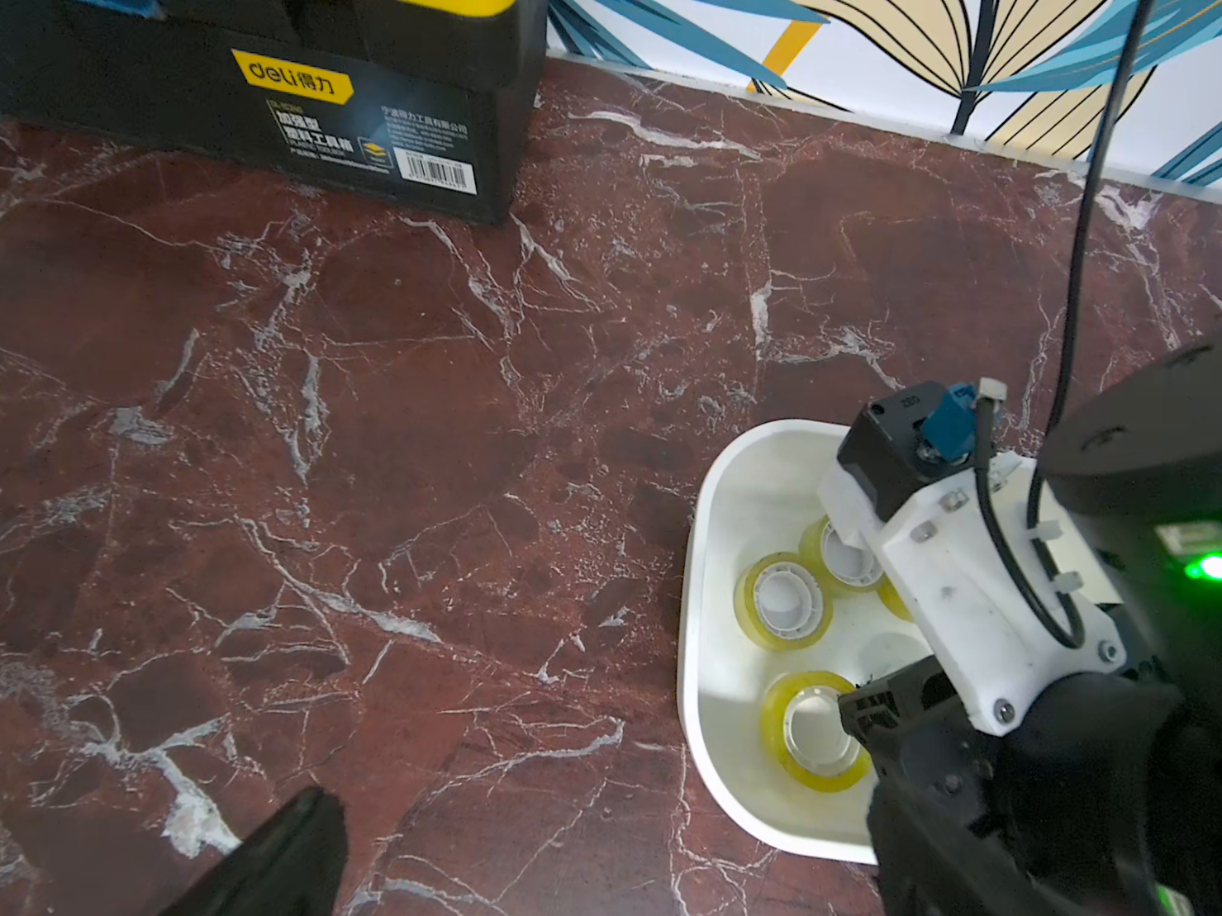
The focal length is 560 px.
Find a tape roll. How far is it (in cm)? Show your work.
Position in the image: (780, 600)
Endpoints: (740, 625), (820, 584)
Apparent span = √((820 − 740)² + (625 − 584)²) = 90 px
Physical span ≈ 4.7 cm
Distance = focal length × physical span ÷ apparent span = 560 × 4.7 ÷ 90 = 29.2 cm
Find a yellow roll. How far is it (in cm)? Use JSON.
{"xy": [846, 566], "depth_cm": 29.0}
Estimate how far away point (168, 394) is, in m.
0.29
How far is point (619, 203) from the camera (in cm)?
35.5
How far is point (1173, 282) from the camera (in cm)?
38.9
